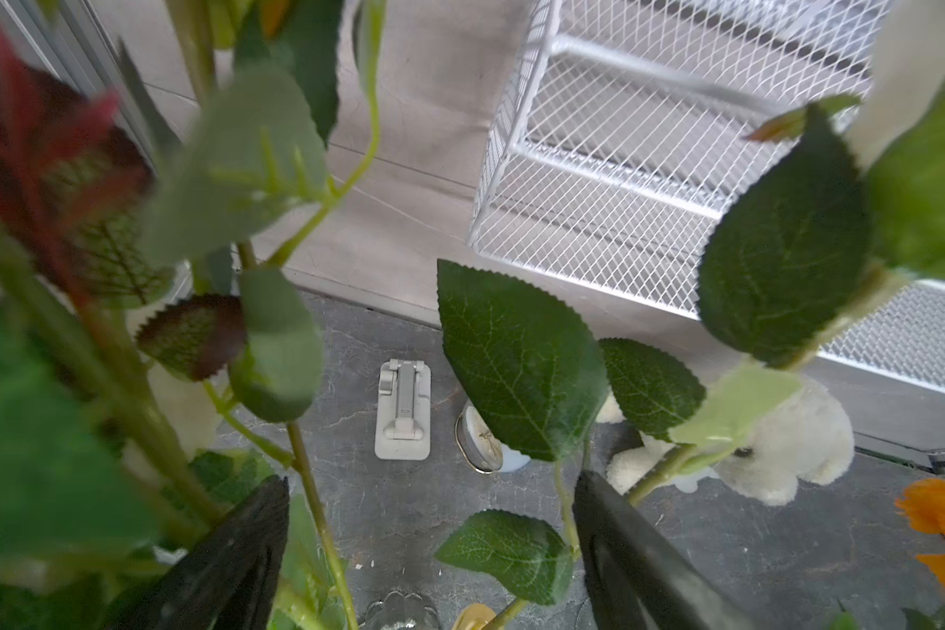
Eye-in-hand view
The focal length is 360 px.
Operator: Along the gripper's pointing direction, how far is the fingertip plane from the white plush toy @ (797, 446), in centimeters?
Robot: Roughly 14.9 cm ahead of the tips.
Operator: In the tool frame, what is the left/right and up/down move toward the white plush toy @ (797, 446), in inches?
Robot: You'd move 11.9 in right and 5.9 in down.
